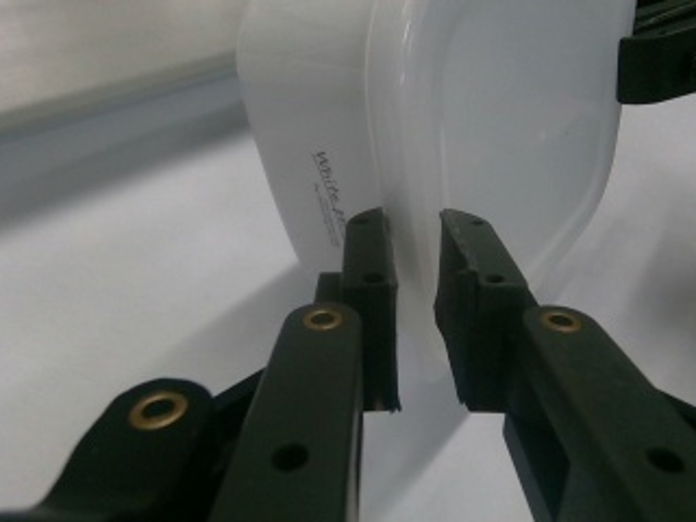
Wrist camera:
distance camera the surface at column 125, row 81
Depth: 225 mm.
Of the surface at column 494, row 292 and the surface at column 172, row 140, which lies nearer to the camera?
That would be the surface at column 494, row 292.
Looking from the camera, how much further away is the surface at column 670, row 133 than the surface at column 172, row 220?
About 165 mm further away.
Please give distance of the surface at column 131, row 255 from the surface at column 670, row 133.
It comes to 407 mm.
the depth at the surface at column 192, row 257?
I'd say 195 mm.
